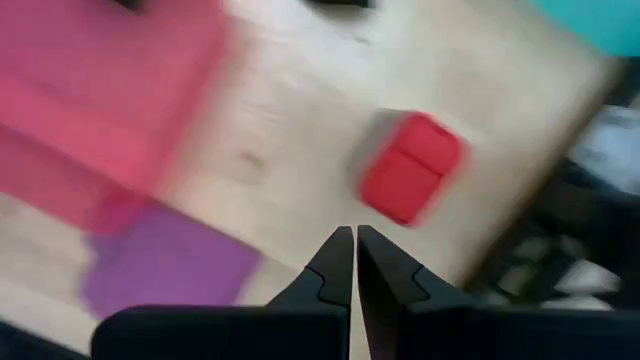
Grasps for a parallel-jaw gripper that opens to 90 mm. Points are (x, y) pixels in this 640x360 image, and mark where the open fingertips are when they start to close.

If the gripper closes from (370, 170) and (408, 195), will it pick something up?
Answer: No

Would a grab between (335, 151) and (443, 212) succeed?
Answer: Yes

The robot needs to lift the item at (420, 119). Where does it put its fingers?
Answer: [[381, 221], [443, 110]]

